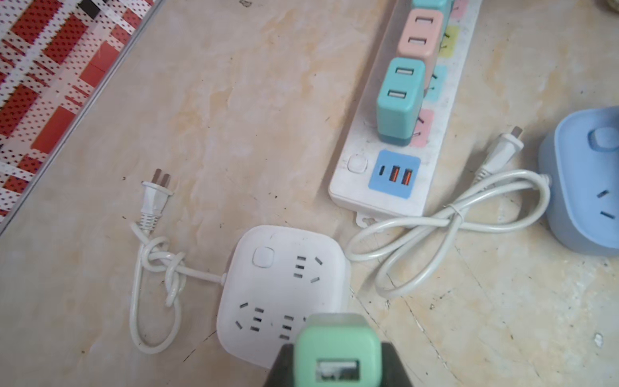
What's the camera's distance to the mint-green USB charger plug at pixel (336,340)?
2.9 inches
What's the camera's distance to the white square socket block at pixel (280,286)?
8.3 inches
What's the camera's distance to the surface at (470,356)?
7.0 inches
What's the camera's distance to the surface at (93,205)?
13.8 inches
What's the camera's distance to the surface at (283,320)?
7.9 inches
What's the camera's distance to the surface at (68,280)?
12.7 inches
